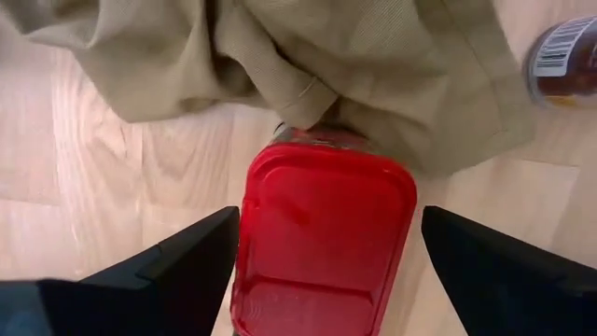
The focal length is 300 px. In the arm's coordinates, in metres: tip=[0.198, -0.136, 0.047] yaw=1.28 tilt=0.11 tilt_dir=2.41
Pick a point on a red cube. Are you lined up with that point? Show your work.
Red cube: pixel (323, 237)
Spot straight below the gripper: (328, 223)
Error right in the image ~ -0.006 m
Error up in the image ~ 0.009 m, ignoring height (the point only appears below the landing spot because of the viewpoint)
Image right, in the arm's axes = (cos(yaw), sin(yaw)) = (cos(1.28), sin(1.28)) = (0.287, 0.958)
Image up, in the arm's axes = (-sin(yaw), cos(yaw)) = (-0.958, 0.287)
Move = error right * image right + error up * image up = -0.006 * (0.287, 0.958) + 0.009 * (-0.958, 0.287) = (-0.010, -0.003) m
Goal = tip + move = (0.198, -0.136) + (-0.010, -0.003) = (0.188, -0.139) m
Distance to move = sqrt((-0.010)**2 + (-0.003)**2) = 0.010 m
Lined up (within 0.02 m)? 0.010 < 0.02, so yes
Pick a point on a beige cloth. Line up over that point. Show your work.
Beige cloth: pixel (281, 56)
Spot straight below the gripper: (328, 223)
Error right in the image ~ -0.017 m
Error up in the image ~ 0.059 m
Image right, in the arm's axes = (cos(yaw), sin(yaw)) = (cos(1.28), sin(1.28)) = (0.287, 0.958)
Image up, in the arm's axes = (-sin(yaw), cos(yaw)) = (-0.958, 0.287)
Move = error right * image right + error up * image up = -0.017 * (0.287, 0.958) + 0.059 * (-0.958, 0.287) = (-0.061, 0.001) m
Goal = tip + move = (0.198, -0.136) + (-0.061, 0.001) = (0.137, -0.135) m
Distance to move = sqrt((-0.061)**2 + 0.001**2) = 0.061 m
Already lined up (within 0.02 m)? 0.061 >= 0.02, so no
